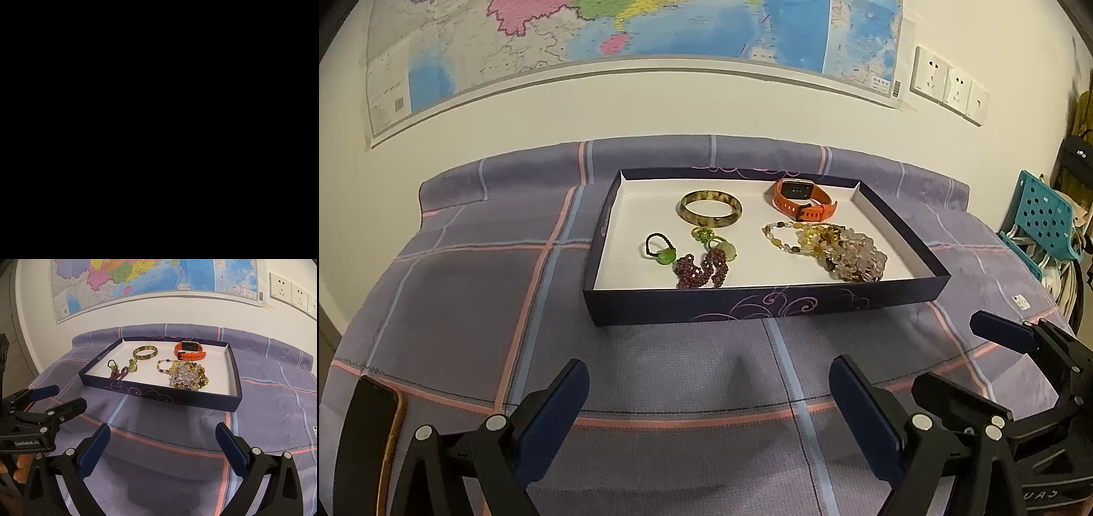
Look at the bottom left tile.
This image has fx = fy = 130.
**Question:** From where the camera sits, does pixel (67, 359) lie nearer than pixel (105, 461)?
**Answer:** no

**Question:** Who's closer to the camera, pixel (141, 326) or pixel (198, 385)?
**Answer:** pixel (198, 385)

**Question:** I want the depth gap: how far behind pixel (136, 379) is pixel (151, 340)? Round it.
**Answer:** 9 cm

**Question:** Tell me the distance from the viewpoint to pixel (177, 365). Round it.
**Answer:** 25 cm

**Question:** Measure how far pixel (177, 365) and pixel (105, 461) are from each other. Round it.
**Answer:** 20 cm

